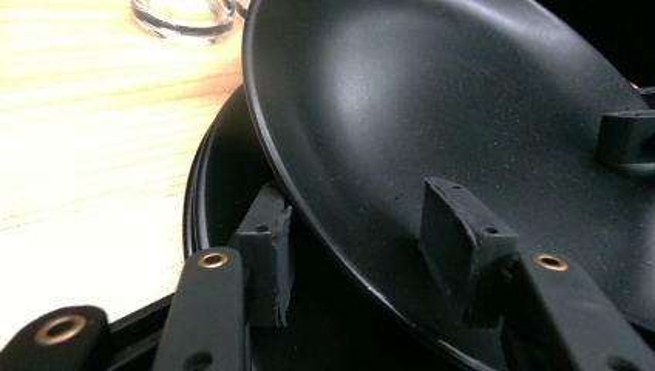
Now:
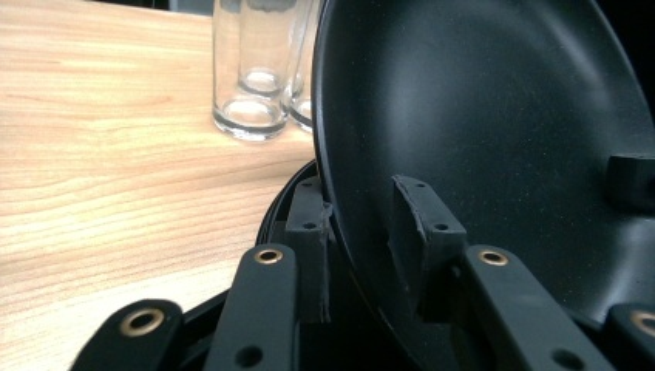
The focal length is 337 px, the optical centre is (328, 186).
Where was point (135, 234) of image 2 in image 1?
[24, 170]
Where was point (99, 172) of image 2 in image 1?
out of view
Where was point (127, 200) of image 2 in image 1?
[8, 124]
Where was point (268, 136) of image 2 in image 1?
[210, 40]
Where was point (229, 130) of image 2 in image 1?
[156, 31]
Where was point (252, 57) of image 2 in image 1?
out of view
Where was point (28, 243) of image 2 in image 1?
out of view
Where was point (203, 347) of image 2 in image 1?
on the gripper
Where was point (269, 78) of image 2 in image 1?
out of view
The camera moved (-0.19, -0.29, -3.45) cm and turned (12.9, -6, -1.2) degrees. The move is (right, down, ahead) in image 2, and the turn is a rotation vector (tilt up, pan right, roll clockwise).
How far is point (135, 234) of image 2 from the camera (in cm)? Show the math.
Same point in image 1: (24, 170)
Lens distortion: small
With the camera's turn undone = (24, 170) rotated by (-12.9, 6, 1.2) degrees = (79, 239)
Shift in x = 79 - 135 = -56 px
Pixels from centre = 79 - 328 = -249 px
Depth = (focal length * move right - pixels from centre * move ahead) / shift = (337 * (-0.19) - (-249) * (-3.45)) / (-56) = (-64.03 - 859.05) / (-56) = -923.08 / (-56) = 16.5 cm
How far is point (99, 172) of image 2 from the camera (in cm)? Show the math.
Same point in image 1: out of view, so can't triangulate
Estimated depth ~ 18.9 cm
